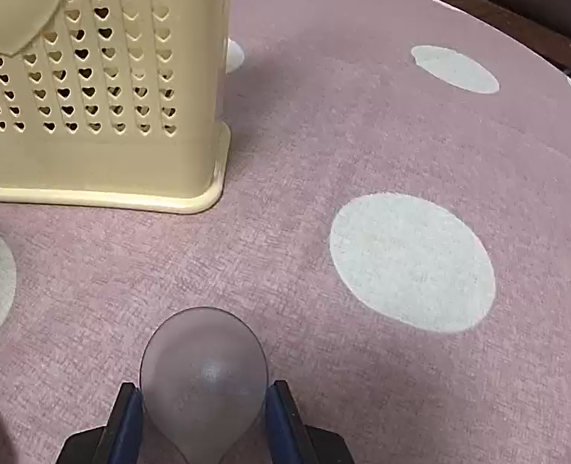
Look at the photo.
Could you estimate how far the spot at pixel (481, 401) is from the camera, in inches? 5.3 inches.
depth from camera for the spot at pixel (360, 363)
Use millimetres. 138 millimetres.
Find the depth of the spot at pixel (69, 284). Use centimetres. 14.3 centimetres.
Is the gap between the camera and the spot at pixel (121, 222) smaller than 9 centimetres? No.
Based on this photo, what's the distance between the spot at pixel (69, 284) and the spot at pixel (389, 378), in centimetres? 11.1 centimetres.
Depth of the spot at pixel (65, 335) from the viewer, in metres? 0.129 metres.
